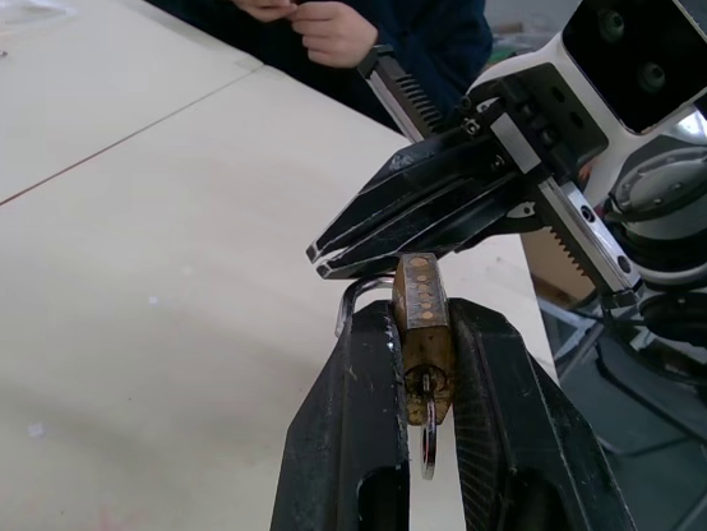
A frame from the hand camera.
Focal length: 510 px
Range to the point at column 623, row 238?
[A] 47.7 cm
[B] 27.6 cm
B
What's the camera depth reading for the point at column 78, row 525?
[A] 32.5 cm
[B] 17.1 cm
B
What's the range from the camera to the point at column 440, row 410?
[A] 9.2 cm
[B] 6.2 cm
A
Give the depth of the point at column 77, row 7 relative to the camera.
[A] 269.3 cm
[B] 58.1 cm
[C] 125.1 cm
B
Quick check: how far is the point at column 77, row 7 from the point at column 364, row 336?
[A] 66.7 cm
[B] 37.2 cm
A
Need depth of the point at column 378, row 347 from the camera.
[A] 15.0 cm
[B] 7.6 cm
B
